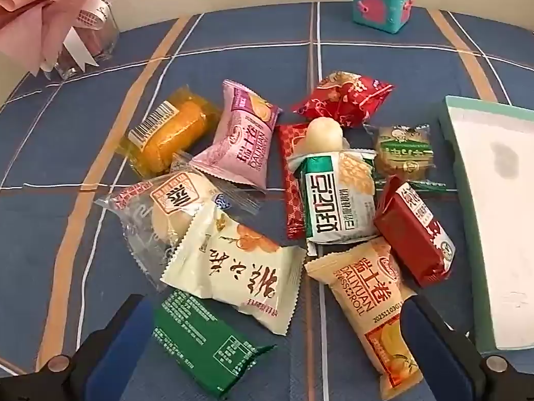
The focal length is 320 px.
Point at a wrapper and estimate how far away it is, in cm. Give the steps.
Pixel: (223, 261)
Edges: (182, 239), (298, 292)
Apparent size = sqrt((298 - 182)^2 + (292 - 239)^2) = 128 px
Actual size ≈ 8.8 cm
Distance from the camera = focal length * actual size / apparent size = 320 * 8.8 / 128 = 22.0 cm
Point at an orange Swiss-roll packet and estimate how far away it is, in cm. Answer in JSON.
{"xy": [363, 275], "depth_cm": 18.5}
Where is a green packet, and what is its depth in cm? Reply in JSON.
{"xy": [206, 347], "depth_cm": 18.2}
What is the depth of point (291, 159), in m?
0.235
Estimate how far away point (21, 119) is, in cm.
40.7
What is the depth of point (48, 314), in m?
0.224
